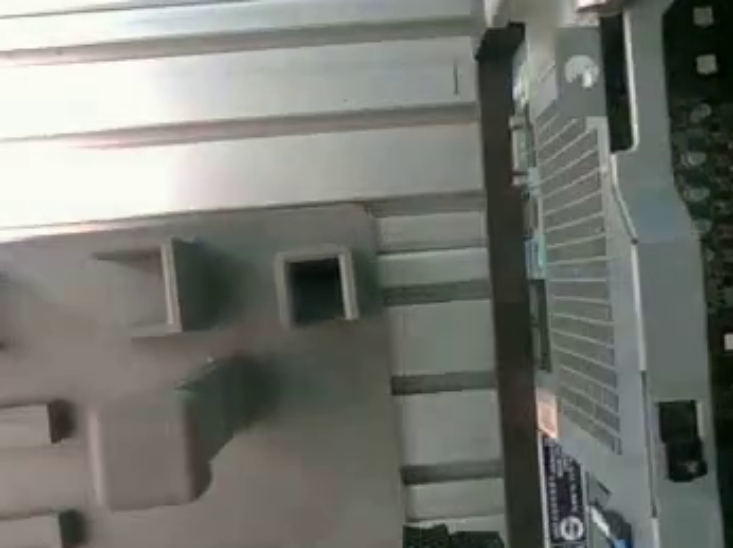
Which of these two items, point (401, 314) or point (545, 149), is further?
point (401, 314)

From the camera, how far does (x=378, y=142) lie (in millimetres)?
372

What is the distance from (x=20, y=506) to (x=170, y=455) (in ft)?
0.575

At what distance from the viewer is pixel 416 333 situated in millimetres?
371

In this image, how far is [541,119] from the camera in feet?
0.993

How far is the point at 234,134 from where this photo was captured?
376 mm

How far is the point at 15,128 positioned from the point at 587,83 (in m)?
0.264

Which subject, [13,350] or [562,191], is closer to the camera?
[562,191]

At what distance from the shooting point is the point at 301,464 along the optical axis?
0.366 m

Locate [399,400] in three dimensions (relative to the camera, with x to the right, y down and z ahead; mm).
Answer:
(15, 56, 371)

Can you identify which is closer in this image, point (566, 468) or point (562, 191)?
point (562, 191)

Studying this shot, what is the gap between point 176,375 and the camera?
366mm

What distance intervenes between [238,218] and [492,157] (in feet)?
0.370

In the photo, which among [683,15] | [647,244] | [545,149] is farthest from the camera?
[683,15]

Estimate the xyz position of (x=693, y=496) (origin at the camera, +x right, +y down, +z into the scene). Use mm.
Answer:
(80, 54, 204)

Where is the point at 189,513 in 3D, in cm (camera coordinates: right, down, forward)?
(-7.5, 10.2, 36.6)

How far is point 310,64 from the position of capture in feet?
1.222

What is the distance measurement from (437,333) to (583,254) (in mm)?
125

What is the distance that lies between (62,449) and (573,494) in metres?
0.218

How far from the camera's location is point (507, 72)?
0.352 metres

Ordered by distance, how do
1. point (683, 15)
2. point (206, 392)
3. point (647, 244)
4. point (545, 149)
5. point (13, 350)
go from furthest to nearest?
point (13, 350), point (683, 15), point (545, 149), point (206, 392), point (647, 244)

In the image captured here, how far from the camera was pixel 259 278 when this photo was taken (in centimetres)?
36.6

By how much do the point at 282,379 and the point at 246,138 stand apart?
10.8cm
